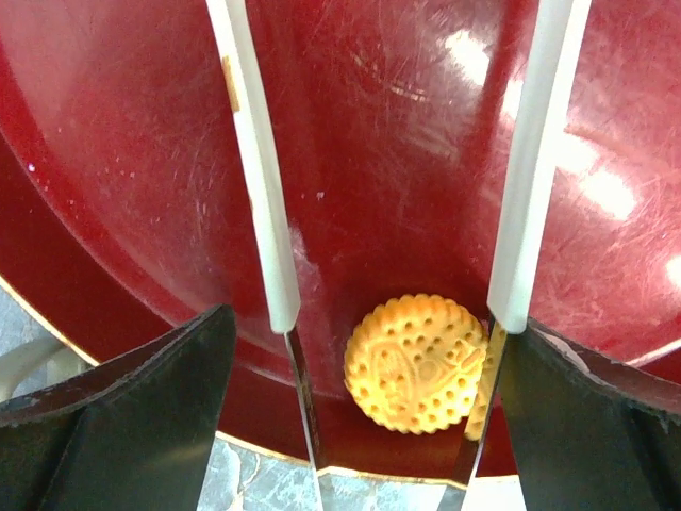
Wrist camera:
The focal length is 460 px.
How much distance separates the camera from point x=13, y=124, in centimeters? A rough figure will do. 14 cm
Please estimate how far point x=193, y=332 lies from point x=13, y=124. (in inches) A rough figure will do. 4 in
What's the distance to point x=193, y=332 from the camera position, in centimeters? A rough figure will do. 12 cm
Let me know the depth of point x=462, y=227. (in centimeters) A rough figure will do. 14 cm
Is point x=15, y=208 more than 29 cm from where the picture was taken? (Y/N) N
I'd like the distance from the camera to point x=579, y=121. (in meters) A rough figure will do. 0.13 m
